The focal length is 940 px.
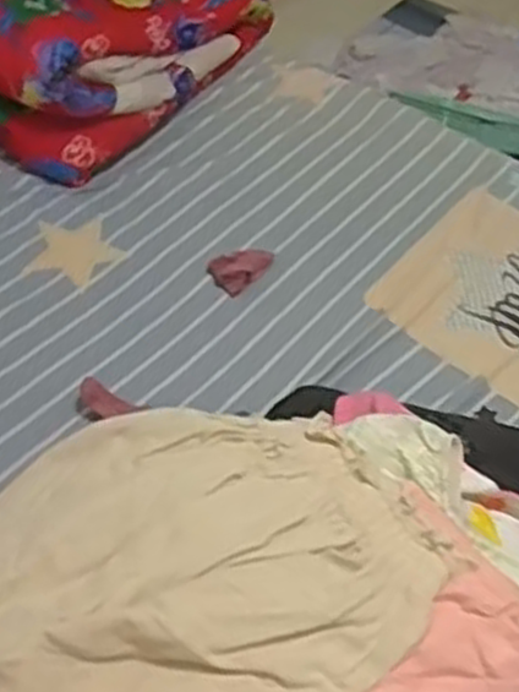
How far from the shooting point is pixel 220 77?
1.844 metres

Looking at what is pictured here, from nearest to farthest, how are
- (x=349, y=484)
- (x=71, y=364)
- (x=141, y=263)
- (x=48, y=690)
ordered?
(x=48, y=690)
(x=349, y=484)
(x=71, y=364)
(x=141, y=263)

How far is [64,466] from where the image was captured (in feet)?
2.790

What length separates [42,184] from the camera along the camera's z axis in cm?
161.8

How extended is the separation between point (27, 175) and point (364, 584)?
3.789 ft

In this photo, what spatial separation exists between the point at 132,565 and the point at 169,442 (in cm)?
13.3

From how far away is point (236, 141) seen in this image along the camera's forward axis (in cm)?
171.1

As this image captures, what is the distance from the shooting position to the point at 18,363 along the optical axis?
4.478 ft

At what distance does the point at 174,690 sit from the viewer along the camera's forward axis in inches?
25.34

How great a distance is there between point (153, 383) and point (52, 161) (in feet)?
1.578

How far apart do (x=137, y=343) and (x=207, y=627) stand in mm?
784

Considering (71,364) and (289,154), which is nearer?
(71,364)

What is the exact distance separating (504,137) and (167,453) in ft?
5.751

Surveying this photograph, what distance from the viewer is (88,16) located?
5.278 feet

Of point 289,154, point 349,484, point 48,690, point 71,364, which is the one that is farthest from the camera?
point 289,154

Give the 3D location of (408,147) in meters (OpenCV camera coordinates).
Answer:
(0.269, -0.359, 1.686)

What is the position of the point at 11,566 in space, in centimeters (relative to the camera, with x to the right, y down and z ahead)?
(-18.7, 16.5, 72.2)

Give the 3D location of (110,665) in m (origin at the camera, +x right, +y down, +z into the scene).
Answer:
(-0.106, 0.226, 0.686)

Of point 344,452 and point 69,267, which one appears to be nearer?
point 344,452

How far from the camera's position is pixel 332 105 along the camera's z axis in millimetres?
1765

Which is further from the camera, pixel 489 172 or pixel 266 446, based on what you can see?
pixel 489 172

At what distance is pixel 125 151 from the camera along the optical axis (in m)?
1.688

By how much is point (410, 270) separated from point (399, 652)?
0.900 m
